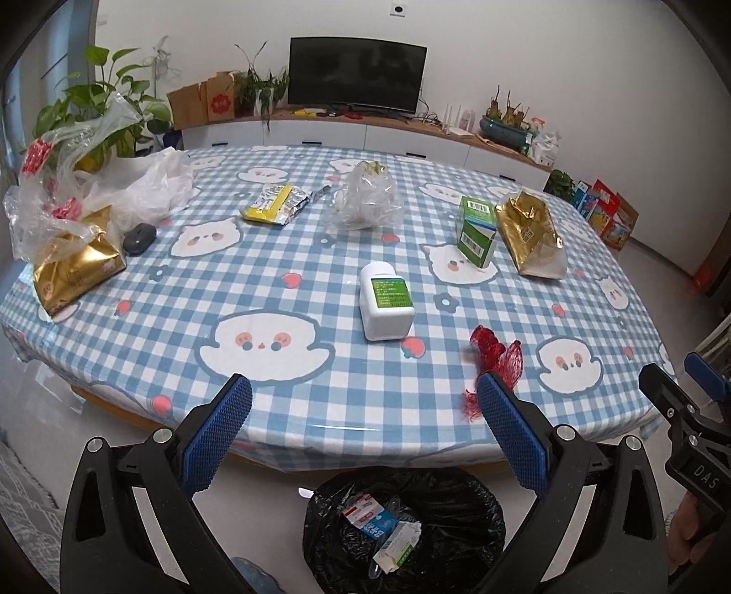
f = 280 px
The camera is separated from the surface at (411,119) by 54.2 inches.
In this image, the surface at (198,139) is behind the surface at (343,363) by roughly 40.7 inches.
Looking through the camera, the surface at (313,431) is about 7.6 inches away.
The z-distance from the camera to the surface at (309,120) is 49.0 inches.
